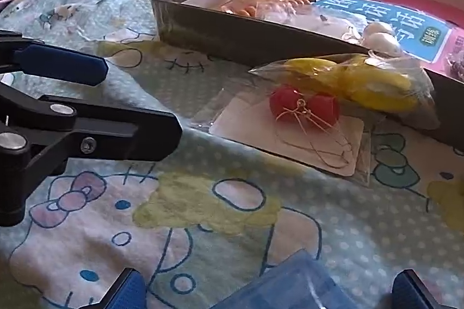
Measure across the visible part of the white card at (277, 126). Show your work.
True size ≈ 7.0 cm
Opposite edges: (222, 111), (358, 149)
Apparent size = √((358 − 222)² + (149 − 111)²) = 141 px
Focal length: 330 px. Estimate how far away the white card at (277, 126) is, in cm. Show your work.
Distance from the camera = focal length × true size ÷ apparent size = 330 × 7.0 ÷ 141 = 16.4 cm
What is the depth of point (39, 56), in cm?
14.5
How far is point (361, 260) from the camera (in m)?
0.12
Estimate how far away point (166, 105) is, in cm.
18.4
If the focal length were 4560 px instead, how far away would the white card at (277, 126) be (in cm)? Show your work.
Distance from the camera = focal length × true size ÷ apparent size = 4560 × 7.0 ÷ 141 = 226.4 cm
